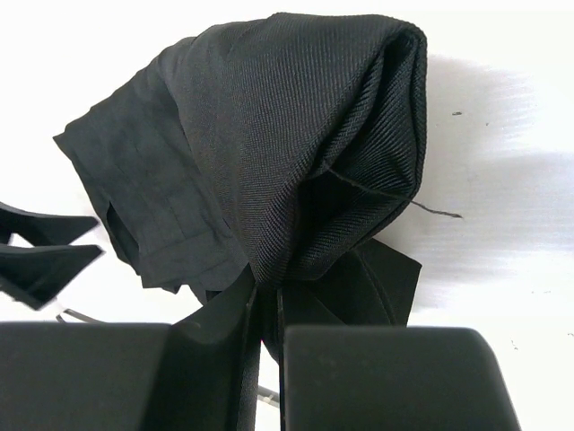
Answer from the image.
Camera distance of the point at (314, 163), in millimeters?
It's roughly 95 mm from the lens.
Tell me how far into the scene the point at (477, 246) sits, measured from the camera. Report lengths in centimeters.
Its depth is about 19.9 cm.
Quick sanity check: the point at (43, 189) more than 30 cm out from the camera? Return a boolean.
True
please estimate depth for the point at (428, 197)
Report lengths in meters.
It's roughly 0.200 m from the lens.
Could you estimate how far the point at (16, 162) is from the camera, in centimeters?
Roughly 52.9 cm from the viewpoint.
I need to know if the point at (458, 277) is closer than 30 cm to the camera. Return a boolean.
True
